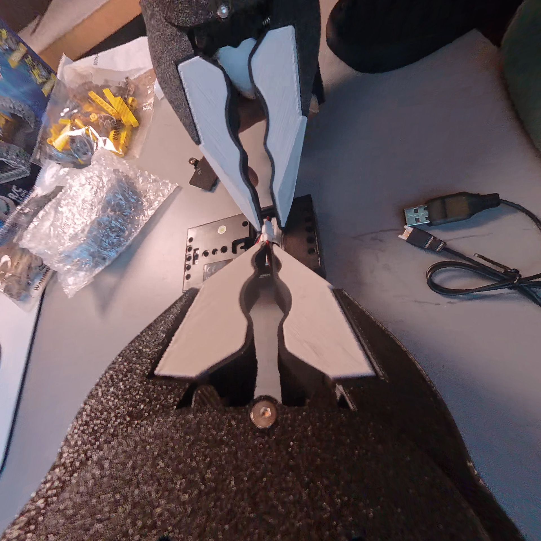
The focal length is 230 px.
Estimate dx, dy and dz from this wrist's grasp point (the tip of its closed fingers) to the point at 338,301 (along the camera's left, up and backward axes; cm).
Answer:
(-2.7, -2.7, 6.2)

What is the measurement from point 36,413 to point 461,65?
473 mm

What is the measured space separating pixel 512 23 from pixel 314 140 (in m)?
0.143

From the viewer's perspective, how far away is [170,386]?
0.201 feet

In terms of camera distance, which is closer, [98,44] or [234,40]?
[234,40]

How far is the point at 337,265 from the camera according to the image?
160 millimetres

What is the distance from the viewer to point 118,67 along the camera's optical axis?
0.338m

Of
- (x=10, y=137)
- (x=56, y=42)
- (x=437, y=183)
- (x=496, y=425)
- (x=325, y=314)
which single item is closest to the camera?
(x=325, y=314)

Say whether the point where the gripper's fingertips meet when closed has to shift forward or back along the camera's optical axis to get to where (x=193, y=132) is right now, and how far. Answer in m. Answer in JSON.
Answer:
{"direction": "back", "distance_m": 0.019}

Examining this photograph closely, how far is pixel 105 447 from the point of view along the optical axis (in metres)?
0.050

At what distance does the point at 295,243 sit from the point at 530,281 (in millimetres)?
121

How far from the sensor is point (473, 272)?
0.410ft

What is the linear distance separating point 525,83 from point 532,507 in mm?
229

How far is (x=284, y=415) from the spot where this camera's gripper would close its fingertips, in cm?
11.1

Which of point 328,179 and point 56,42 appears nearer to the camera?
point 328,179

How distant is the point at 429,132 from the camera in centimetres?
16.9

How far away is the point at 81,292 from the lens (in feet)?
0.814

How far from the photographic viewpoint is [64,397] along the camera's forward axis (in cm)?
20.7

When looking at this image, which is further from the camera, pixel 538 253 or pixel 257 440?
pixel 538 253

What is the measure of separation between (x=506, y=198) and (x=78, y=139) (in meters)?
0.462

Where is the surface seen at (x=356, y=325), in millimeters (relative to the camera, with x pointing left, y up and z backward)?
(-30, -20, -80)

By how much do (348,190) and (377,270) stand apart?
0.069 m

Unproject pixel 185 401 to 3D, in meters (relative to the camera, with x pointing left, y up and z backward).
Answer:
(0.022, -0.034, -0.059)

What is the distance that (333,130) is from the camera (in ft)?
0.660

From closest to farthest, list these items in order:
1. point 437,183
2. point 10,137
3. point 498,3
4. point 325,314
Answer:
point 325,314, point 437,183, point 498,3, point 10,137

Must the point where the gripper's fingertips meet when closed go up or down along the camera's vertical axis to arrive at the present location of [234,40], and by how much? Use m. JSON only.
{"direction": "up", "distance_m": 0.116}

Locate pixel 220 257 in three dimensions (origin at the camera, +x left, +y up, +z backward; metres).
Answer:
(0.036, 0.009, -0.165)
